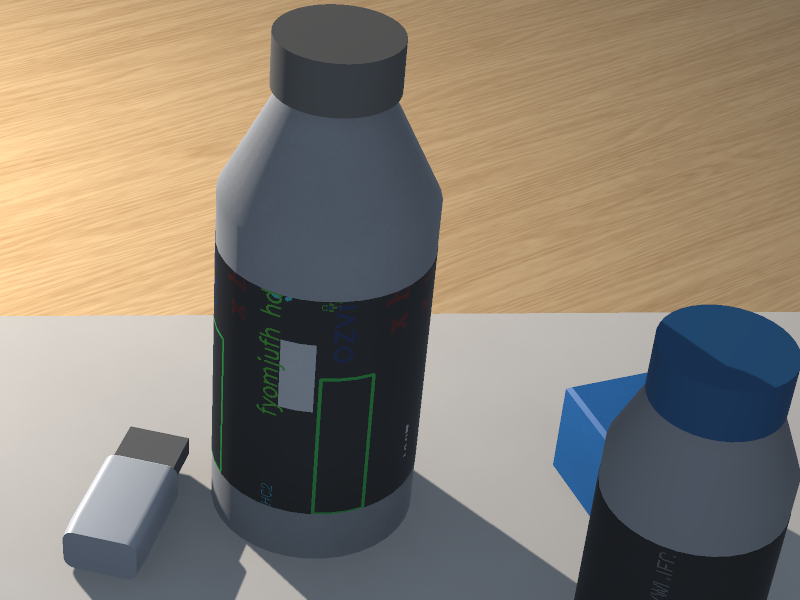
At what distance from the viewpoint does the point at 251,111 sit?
4.174 ft

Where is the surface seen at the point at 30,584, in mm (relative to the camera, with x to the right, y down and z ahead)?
(-89, 69, 397)

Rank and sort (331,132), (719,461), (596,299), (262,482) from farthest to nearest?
(596,299) > (262,482) > (331,132) > (719,461)

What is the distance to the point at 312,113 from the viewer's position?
13.93 inches

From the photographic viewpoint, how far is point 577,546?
16.66 inches

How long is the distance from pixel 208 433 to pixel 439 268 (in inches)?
26.34

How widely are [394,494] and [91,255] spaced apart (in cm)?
71.2

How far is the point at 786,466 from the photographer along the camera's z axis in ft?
1.12

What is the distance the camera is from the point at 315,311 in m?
0.37

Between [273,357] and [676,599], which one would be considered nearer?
[676,599]

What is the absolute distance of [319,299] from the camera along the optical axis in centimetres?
36.7

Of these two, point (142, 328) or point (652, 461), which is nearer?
point (652, 461)

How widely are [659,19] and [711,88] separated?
0.13 m

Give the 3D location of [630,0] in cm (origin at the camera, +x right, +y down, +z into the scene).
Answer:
(21.2, -27.5, 150.3)

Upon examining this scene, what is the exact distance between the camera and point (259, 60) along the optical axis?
134.5 cm

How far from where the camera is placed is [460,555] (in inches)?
16.41

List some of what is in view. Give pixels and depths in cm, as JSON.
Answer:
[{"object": "bottle", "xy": [698, 465], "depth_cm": 33.3}]

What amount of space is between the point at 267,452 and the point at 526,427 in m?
0.10
